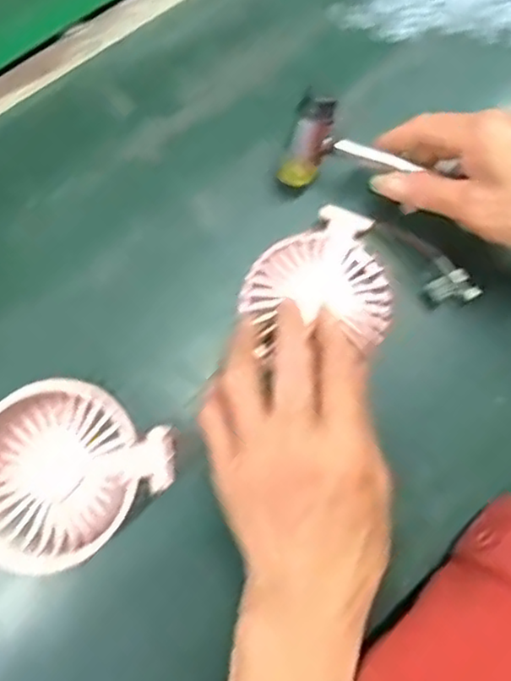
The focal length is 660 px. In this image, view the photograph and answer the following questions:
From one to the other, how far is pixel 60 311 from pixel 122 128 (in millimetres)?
124

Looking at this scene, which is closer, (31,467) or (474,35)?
(31,467)

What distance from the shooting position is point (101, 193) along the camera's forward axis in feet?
1.358

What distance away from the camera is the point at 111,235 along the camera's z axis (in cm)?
41.5

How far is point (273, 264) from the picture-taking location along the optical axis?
1.264 feet

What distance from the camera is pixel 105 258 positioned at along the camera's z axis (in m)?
0.415

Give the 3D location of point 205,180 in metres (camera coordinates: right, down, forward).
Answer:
(-0.033, -0.105, 0.420)

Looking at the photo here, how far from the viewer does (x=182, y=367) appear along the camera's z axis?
0.407m

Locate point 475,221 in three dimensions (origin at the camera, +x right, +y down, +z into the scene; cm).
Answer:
(11.8, -6.5, 35.3)

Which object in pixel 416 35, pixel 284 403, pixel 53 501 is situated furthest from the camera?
pixel 416 35

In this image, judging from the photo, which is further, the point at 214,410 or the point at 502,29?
the point at 502,29

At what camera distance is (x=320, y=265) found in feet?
1.257

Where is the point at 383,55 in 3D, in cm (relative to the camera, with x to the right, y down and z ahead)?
(9.1, -20.0, 43.9)

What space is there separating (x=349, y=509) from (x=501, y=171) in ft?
0.599

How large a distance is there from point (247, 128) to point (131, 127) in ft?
0.253

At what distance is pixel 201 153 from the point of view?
0.421 m

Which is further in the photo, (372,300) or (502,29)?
(502,29)

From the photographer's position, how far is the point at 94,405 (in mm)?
374

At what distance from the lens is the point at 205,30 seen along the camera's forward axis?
426 mm

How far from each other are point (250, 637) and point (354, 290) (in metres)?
0.180

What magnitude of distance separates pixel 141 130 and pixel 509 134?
0.225 meters

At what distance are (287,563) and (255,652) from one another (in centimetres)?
4.1

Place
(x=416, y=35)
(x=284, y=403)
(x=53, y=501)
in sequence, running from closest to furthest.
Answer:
(x=284, y=403)
(x=53, y=501)
(x=416, y=35)
